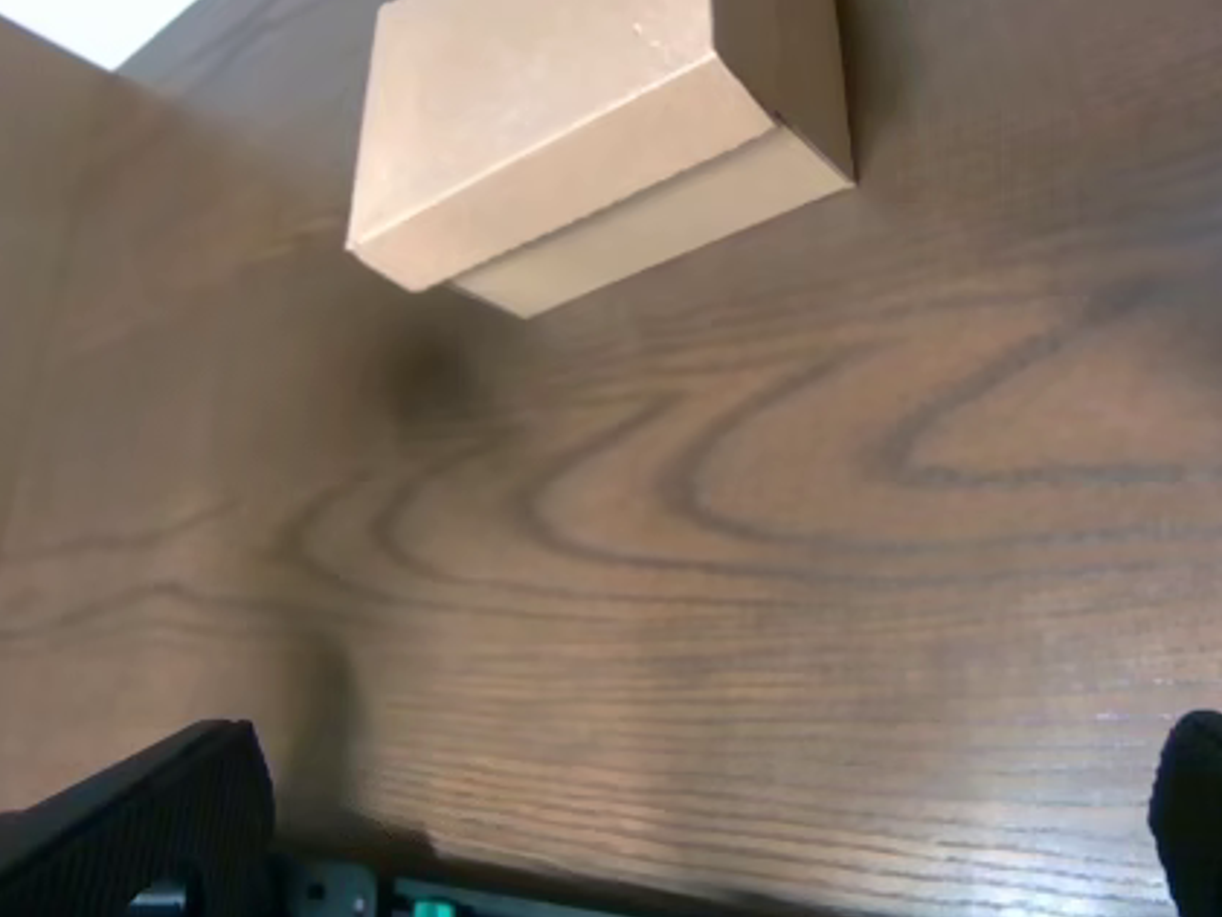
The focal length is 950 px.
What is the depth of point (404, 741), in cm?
47.1
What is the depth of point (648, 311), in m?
0.44
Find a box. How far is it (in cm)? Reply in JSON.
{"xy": [605, 108], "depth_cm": 32.8}
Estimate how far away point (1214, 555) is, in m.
0.28
